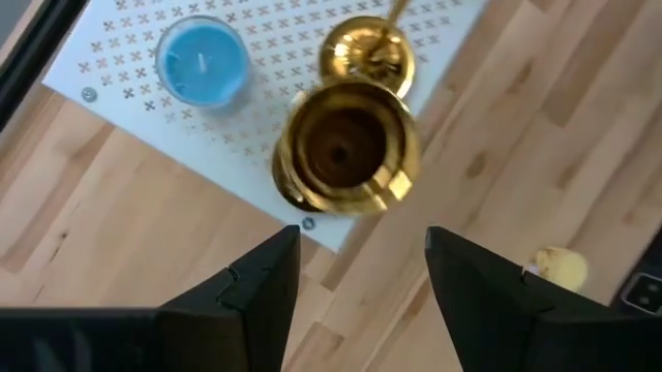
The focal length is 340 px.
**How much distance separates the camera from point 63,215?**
The depth is 0.371 meters.

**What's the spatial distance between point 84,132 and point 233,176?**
About 0.252 meters apart.

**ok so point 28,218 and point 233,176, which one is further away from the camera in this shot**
I'd go with point 28,218.

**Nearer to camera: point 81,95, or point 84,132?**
Point 81,95 is closest.

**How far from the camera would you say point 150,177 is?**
Roughly 0.377 meters.

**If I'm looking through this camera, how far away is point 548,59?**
Looks like 0.410 meters.

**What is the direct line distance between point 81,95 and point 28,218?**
About 0.243 meters, straight-line.

